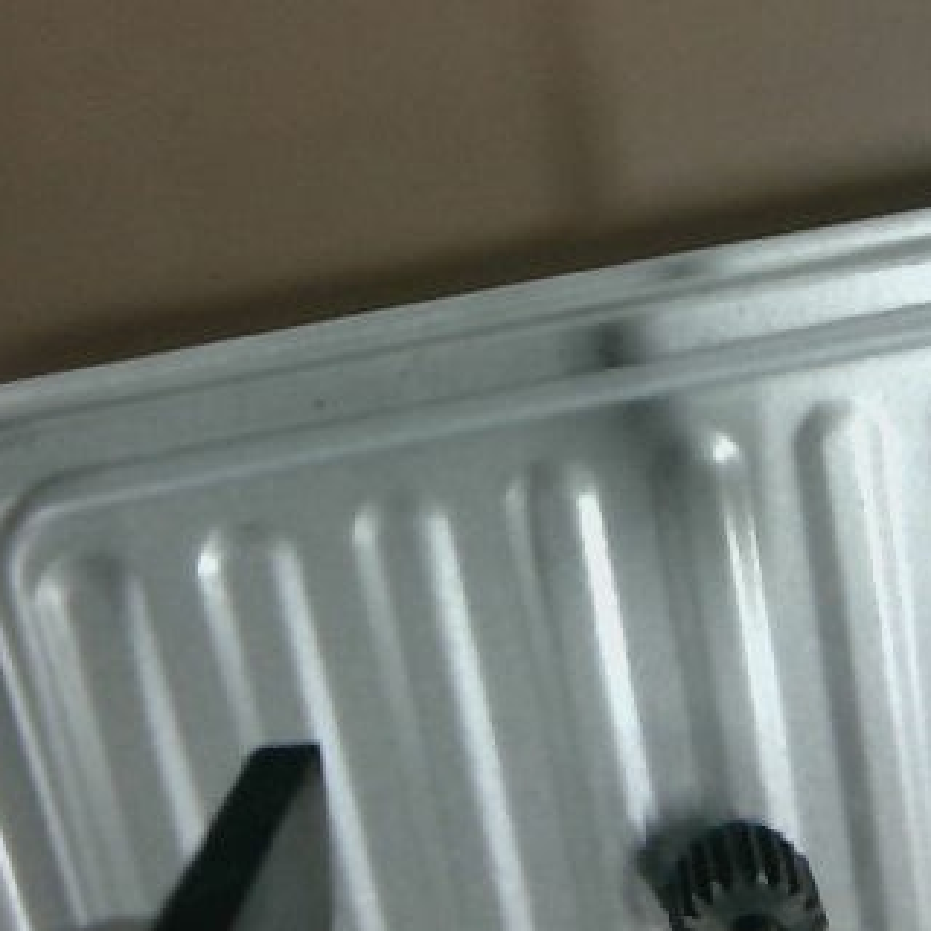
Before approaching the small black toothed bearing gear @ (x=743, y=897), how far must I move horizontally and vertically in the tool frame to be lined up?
0.4 centimetres right, 3.0 centimetres down.
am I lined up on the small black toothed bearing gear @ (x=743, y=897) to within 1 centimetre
Nope.
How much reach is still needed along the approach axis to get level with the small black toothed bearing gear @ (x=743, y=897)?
About 2.3 centimetres.
